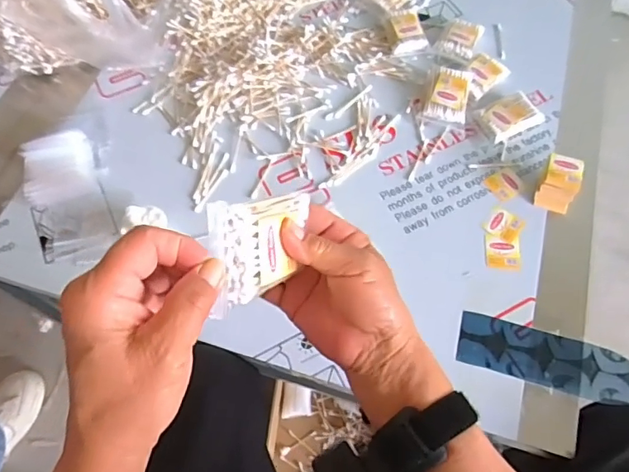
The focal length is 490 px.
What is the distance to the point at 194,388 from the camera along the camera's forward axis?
0.53 m

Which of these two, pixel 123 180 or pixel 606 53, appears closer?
pixel 123 180

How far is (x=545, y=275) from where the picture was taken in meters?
0.57

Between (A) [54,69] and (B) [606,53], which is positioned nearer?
(A) [54,69]

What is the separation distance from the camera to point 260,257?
11.22 inches

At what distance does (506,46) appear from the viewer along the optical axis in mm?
742

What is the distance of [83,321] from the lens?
0.720 ft

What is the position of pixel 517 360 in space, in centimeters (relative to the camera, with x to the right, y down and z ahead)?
(22.2, 13.6, 52.9)

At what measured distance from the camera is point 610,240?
1107mm

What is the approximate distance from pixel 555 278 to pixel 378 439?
36.9 centimetres

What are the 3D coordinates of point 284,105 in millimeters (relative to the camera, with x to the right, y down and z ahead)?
(-42, -185, 692)

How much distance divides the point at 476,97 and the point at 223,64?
0.36 meters

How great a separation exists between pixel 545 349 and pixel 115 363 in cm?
46.9

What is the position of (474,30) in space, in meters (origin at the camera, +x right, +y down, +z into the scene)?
(0.235, -0.300, 0.709)

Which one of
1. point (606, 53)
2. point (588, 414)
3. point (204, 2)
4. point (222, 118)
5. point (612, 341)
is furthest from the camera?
point (606, 53)

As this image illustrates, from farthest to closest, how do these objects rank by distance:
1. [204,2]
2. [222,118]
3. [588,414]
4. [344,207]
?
1. [204,2]
2. [222,118]
3. [344,207]
4. [588,414]

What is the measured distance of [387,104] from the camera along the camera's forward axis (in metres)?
0.69

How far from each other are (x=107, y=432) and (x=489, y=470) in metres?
0.20

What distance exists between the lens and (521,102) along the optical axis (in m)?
0.66

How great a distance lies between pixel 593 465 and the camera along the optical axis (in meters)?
0.47

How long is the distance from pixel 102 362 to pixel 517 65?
0.71 metres

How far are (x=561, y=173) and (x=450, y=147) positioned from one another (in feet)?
0.47
